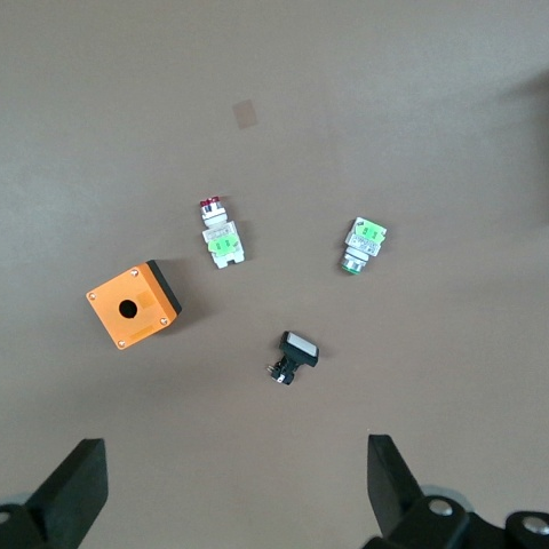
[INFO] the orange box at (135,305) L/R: left
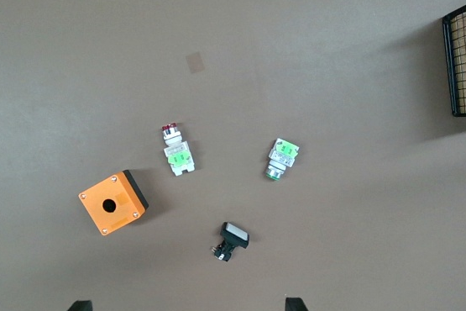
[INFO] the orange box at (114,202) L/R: left
